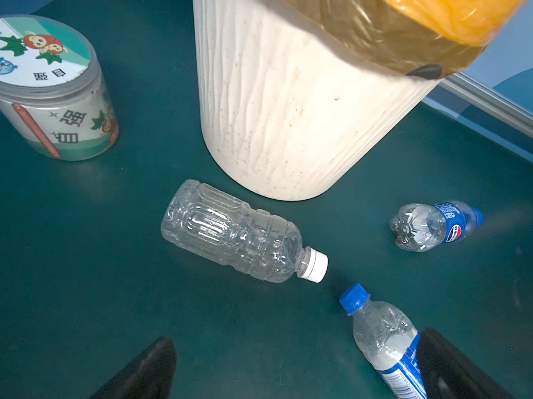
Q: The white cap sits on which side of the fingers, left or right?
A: right
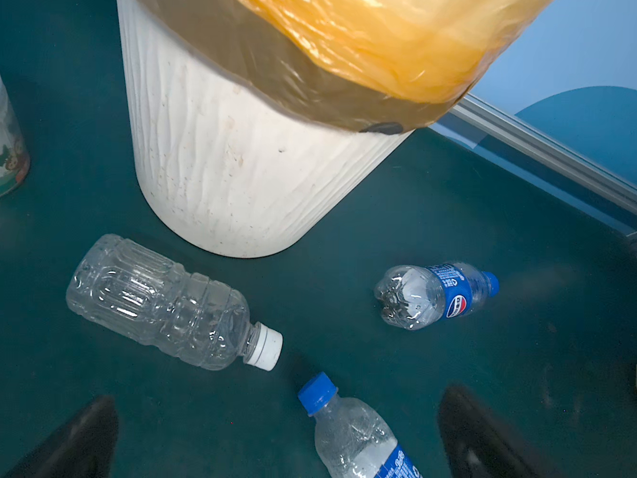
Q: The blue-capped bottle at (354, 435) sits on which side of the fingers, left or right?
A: right
